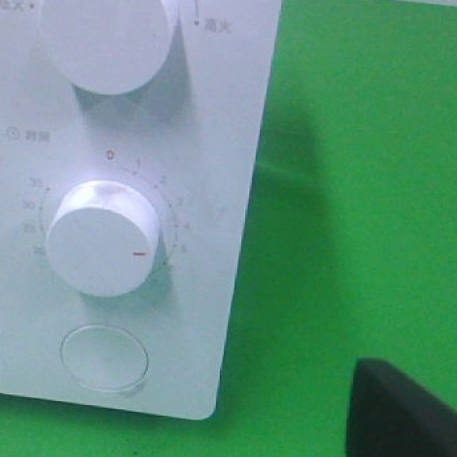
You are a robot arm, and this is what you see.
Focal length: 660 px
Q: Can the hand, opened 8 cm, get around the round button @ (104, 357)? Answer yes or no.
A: yes
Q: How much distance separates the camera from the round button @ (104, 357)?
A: 26.1 cm
